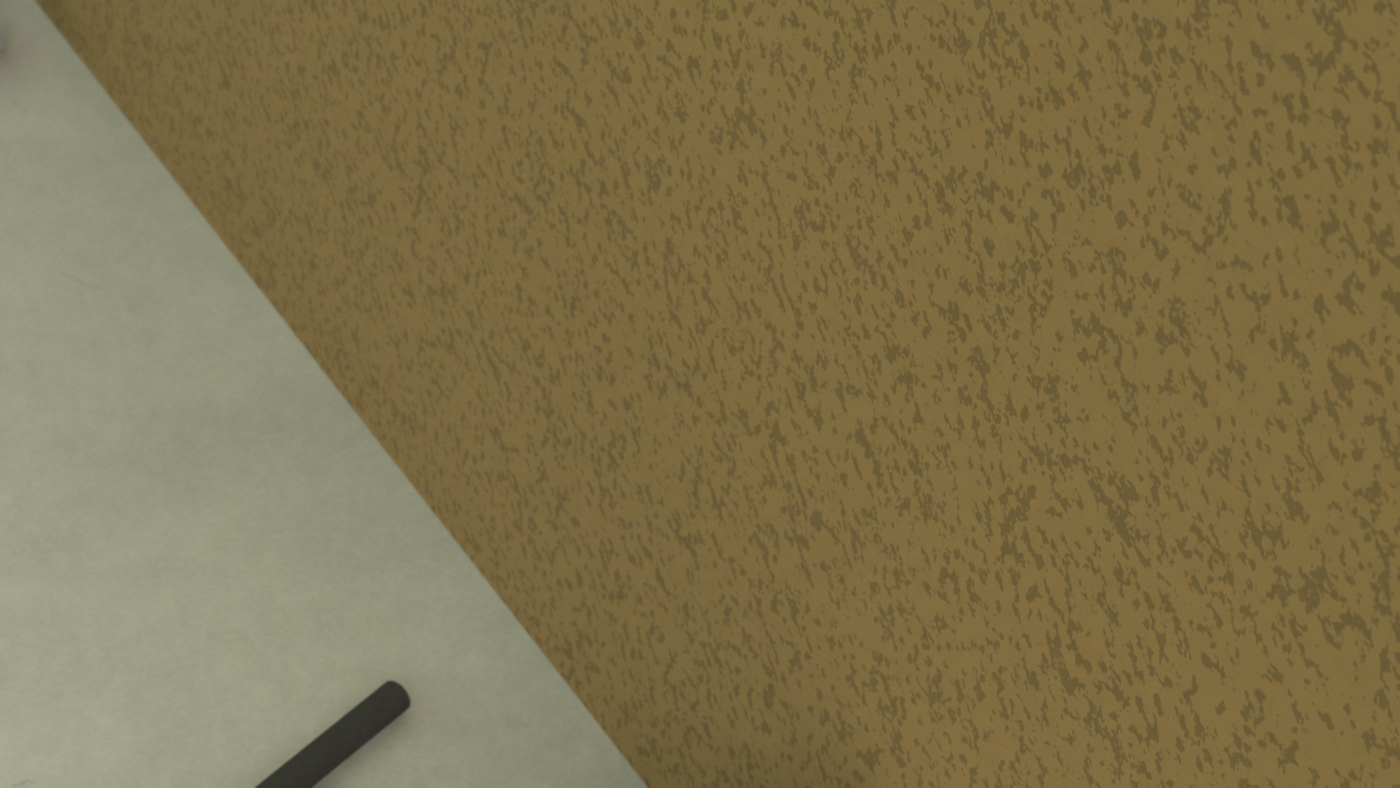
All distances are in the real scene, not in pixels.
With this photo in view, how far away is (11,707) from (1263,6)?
0.21m

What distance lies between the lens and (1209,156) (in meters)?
0.24

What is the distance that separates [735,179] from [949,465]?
40mm

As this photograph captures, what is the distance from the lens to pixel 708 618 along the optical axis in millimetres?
351

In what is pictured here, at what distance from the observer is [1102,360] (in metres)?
0.26

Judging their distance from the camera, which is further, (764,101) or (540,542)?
(540,542)

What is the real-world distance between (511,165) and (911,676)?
0.282ft

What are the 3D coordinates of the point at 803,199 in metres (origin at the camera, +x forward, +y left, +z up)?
(0.305, -0.009, 0.017)

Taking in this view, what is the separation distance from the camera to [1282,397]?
24.1 centimetres

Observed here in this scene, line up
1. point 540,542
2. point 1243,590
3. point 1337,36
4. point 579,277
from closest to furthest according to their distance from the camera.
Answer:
point 1337,36, point 1243,590, point 579,277, point 540,542

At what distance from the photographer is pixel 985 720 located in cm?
29.8

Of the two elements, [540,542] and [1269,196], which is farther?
[540,542]

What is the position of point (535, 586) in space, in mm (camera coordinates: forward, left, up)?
(398, 19, -22)

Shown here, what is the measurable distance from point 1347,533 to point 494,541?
18.2 cm

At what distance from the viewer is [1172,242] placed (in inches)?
9.82

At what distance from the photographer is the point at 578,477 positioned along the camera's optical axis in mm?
376

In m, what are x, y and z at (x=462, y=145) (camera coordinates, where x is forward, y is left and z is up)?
(0.382, 0.026, 0.027)

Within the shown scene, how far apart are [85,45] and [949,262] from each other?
26.9cm

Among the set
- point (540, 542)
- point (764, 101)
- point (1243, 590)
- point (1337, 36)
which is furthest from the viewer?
point (540, 542)

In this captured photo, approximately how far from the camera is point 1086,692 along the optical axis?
11.02 inches

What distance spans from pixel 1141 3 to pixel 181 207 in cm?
26.6

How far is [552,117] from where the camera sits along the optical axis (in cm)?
35.5
